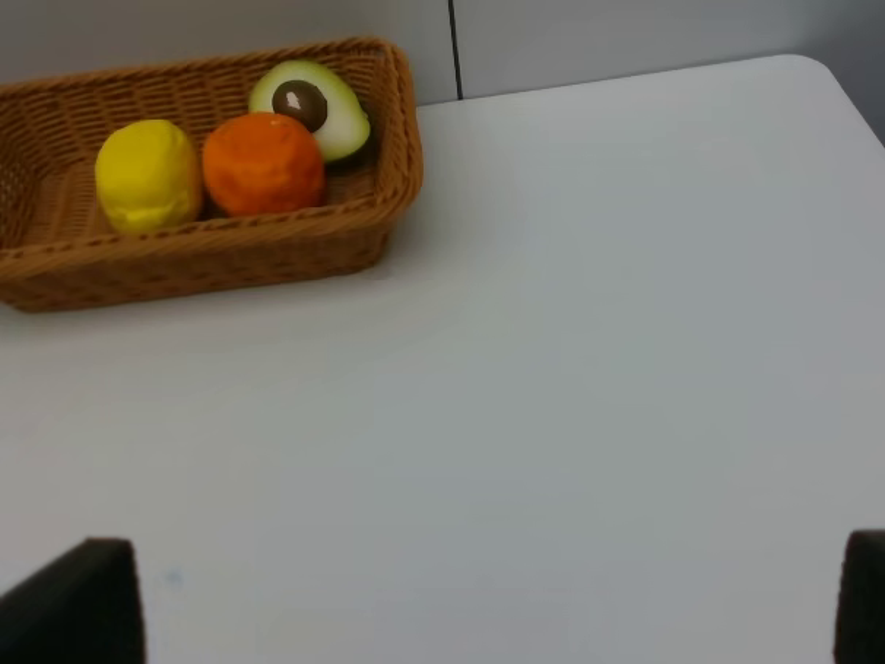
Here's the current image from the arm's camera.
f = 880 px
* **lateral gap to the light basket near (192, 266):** left 16 cm
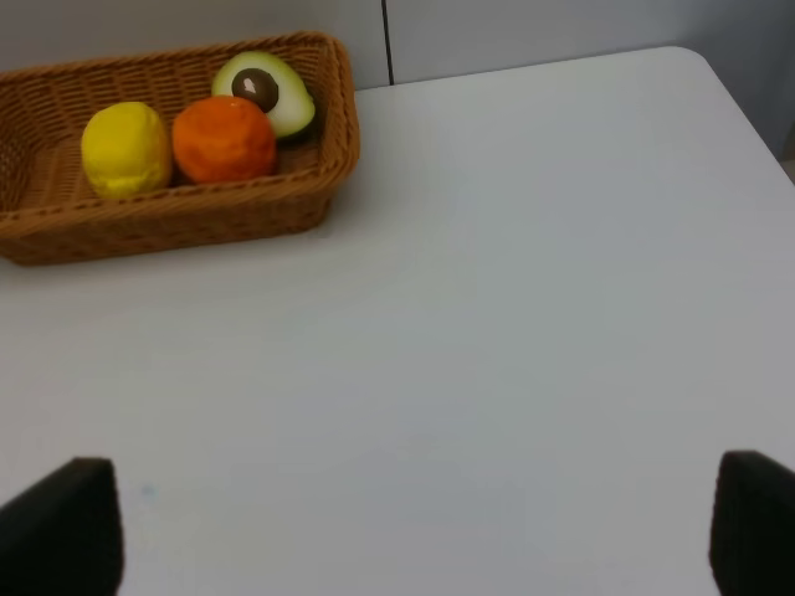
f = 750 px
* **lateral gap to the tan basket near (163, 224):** left 16 cm
